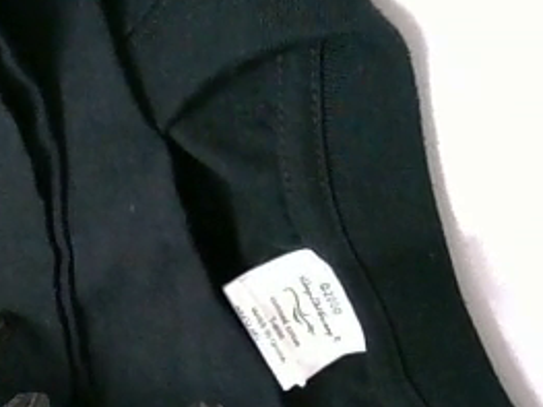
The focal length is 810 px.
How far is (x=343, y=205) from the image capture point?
0.17 metres

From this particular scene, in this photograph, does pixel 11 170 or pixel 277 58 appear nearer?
pixel 277 58

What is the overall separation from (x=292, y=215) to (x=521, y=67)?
54 mm

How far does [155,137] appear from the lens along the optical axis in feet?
0.60

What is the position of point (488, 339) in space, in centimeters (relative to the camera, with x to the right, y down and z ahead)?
(4.6, 2.9, 17.9)

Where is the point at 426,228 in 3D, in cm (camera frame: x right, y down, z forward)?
(3.1, 0.5, 16.9)

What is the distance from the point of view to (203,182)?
0.611ft

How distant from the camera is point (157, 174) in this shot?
7.33 inches

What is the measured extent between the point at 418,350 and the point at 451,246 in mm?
26

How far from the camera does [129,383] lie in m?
0.23

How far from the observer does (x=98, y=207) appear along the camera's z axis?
20.3 centimetres

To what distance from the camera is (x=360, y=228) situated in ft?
0.57

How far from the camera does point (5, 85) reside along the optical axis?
18.9 centimetres

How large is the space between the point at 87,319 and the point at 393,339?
9.3cm

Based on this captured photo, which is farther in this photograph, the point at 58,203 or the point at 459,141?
the point at 58,203

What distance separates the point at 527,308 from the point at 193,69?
0.08m

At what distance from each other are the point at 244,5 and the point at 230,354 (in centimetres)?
8.8

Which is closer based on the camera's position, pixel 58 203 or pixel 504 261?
pixel 504 261

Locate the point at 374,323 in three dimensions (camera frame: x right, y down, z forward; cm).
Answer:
(2.3, 2.7, 18.4)

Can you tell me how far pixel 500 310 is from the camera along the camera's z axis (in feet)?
0.57

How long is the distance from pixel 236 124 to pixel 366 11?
3.7cm
